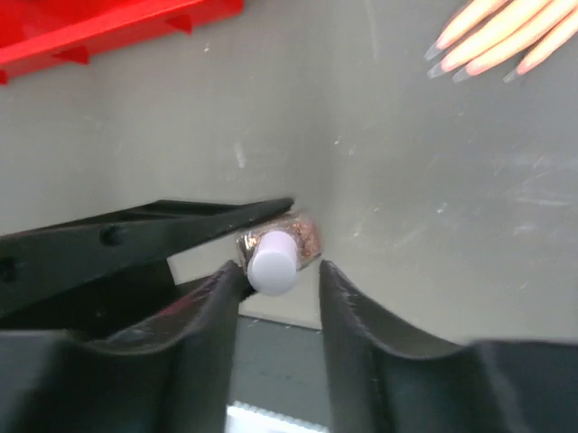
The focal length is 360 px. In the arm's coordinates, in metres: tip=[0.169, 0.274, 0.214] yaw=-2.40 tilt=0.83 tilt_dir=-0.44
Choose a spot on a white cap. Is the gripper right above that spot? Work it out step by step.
White cap: pixel (272, 270)
Where the gripper would land: (364, 217)
Error right in the image ≈ 0.012 m, ignoring height (the point only appears left of the landing spot because of the viewpoint)
Error up in the image ≈ 0.008 m, ignoring height (the point only appears below the landing spot because of the viewpoint)
Image right, in the arm's axes = (cos(yaw), sin(yaw)) = (cos(-2.40), sin(-2.40)) = (-0.737, -0.675)
Image up, in the arm's axes = (-sin(yaw), cos(yaw)) = (0.675, -0.737)
Move = error right × image right + error up × image up = 0.012 × (-0.737, -0.675) + 0.008 × (0.675, -0.737) = (-0.003, -0.014) m
New position = tip + move = (0.169, 0.274) + (-0.003, -0.014) = (0.166, 0.260) m
Length of the move = √((-0.003)² + (-0.014)²) = 0.014 m
Lined up (within 0.02 m)? 0.014 < 0.02, so yes
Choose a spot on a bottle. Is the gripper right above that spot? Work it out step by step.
Bottle: pixel (275, 248)
Where the gripper would land: (364, 217)
Error right in the image ≈ 0.013 m, ignoring height (the point only appears left of the landing spot because of the viewpoint)
Error up in the image ≈ 0.015 m, ignoring height (the point only appears below the landing spot because of the viewpoint)
Image right, in the arm's axes = (cos(yaw), sin(yaw)) = (cos(-2.40), sin(-2.40)) = (-0.737, -0.675)
Image up, in the arm's axes = (-sin(yaw), cos(yaw)) = (0.675, -0.737)
Move = error right × image right + error up × image up = 0.013 × (-0.737, -0.675) + 0.015 × (0.675, -0.737) = (0.001, -0.020) m
New position = tip + move = (0.169, 0.274) + (0.001, -0.020) = (0.170, 0.254) m
Length of the move = √(0.001² + (-0.020)²) = 0.02002 m
Lined up (within 0.02 m)? 0.02002 ≥ 0.02, so no
